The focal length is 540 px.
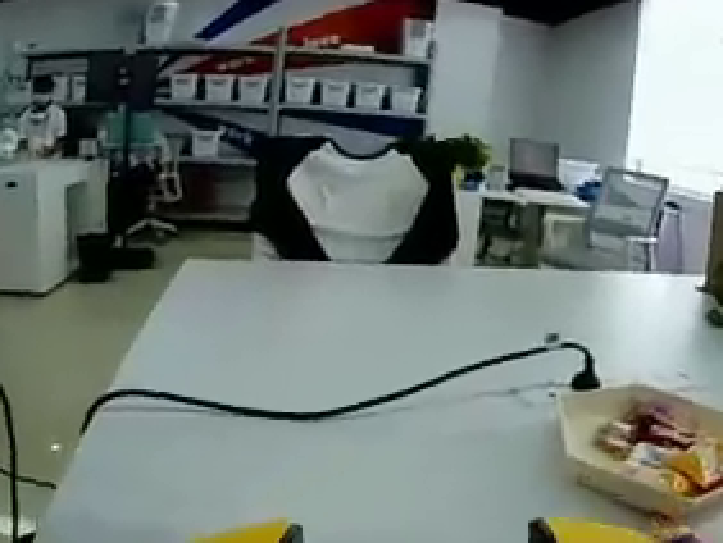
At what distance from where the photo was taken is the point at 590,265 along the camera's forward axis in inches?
106.27

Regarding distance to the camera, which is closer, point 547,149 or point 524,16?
point 547,149

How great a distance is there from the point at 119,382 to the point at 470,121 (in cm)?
480.2

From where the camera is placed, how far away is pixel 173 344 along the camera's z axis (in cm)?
64.5

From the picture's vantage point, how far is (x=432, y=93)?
480.9 cm

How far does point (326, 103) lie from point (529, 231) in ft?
7.536

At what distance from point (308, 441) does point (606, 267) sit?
2.519 m

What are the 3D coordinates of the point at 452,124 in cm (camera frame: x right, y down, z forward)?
(83.3, -138.5, 487.3)

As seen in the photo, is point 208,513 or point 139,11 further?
point 139,11

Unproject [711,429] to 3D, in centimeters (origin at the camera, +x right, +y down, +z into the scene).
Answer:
(36.0, 16.4, 45.7)

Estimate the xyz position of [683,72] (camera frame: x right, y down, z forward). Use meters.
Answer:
(2.257, -1.454, 3.171)

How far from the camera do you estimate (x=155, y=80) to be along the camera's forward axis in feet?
11.973

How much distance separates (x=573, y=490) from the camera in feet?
1.302

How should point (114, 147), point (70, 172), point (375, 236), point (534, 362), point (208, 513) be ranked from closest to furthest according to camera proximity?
point (208, 513)
point (534, 362)
point (375, 236)
point (70, 172)
point (114, 147)

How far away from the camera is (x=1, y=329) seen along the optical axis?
238.4 cm

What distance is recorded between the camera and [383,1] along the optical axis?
4.819 metres

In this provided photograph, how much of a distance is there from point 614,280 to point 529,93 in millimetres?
4375

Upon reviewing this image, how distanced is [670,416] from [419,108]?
465.9 cm

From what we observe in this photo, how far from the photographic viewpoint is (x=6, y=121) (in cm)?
436.7

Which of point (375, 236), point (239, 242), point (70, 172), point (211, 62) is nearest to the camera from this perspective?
point (375, 236)

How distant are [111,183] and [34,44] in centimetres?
223.2

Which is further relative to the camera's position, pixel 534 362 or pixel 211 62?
pixel 211 62

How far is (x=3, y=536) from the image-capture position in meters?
1.115
